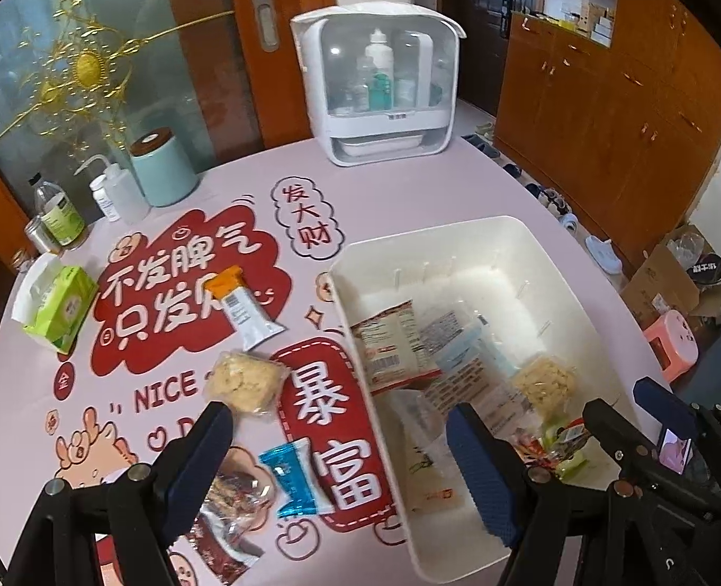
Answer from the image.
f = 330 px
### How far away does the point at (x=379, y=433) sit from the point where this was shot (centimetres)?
22 centimetres.

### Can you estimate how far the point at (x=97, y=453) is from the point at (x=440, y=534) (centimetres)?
41 centimetres.

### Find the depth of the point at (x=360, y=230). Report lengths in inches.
19 inches.

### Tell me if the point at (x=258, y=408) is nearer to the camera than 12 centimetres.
No.

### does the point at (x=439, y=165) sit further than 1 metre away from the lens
No.

